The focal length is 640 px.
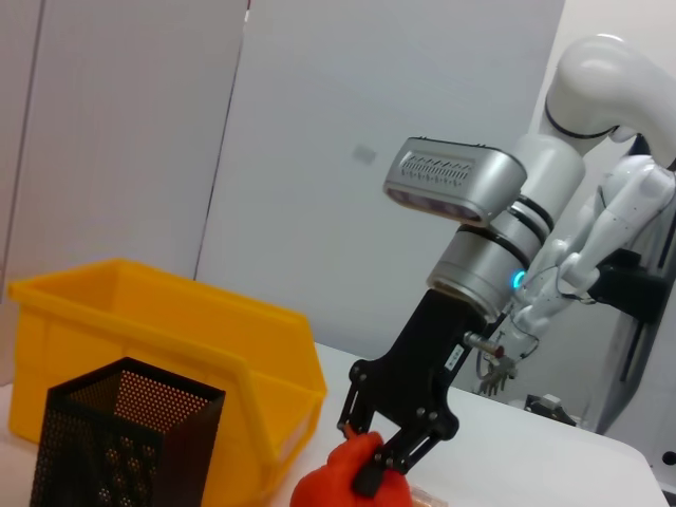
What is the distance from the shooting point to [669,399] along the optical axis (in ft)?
6.383

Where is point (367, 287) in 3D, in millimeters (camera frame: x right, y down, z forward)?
(51, 45, 911)

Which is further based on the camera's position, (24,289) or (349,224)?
(349,224)

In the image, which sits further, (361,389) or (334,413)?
(334,413)

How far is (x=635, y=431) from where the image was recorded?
1.981 meters

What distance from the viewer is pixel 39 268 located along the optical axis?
0.569 m

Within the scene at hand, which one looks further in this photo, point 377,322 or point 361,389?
point 377,322

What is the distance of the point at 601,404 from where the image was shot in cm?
202.4

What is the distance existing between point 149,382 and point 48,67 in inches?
10.82

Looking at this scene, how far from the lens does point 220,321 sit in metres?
0.559

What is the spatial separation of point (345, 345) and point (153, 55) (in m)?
0.472

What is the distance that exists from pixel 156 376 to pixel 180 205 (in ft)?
1.505

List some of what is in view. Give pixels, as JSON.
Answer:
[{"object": "orange", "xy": [329, 488]}]

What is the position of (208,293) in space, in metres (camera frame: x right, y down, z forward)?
(-0.107, 0.032, 0.561)

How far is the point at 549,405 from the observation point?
216.8 centimetres

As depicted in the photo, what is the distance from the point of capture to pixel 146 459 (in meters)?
0.326

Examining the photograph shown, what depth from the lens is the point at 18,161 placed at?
0.507 metres

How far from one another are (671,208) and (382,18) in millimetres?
1418
